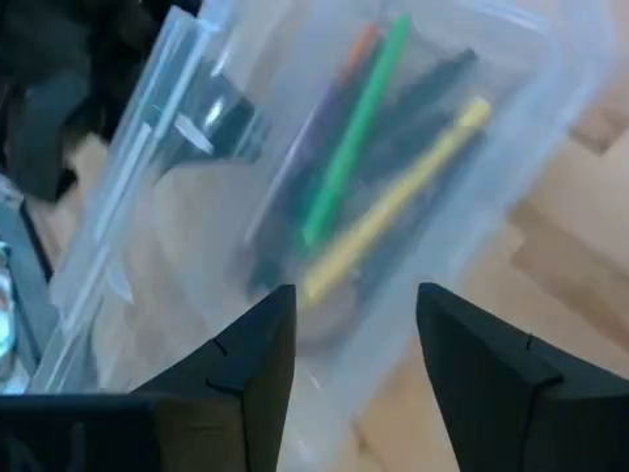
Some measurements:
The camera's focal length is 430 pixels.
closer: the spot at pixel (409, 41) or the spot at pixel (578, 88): the spot at pixel (578, 88)
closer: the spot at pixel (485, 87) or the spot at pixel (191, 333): the spot at pixel (485, 87)
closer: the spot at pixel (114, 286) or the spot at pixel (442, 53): the spot at pixel (442, 53)
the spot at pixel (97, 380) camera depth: 38 cm
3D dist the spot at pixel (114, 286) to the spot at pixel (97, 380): 8 cm
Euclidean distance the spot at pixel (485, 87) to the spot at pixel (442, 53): 3 cm
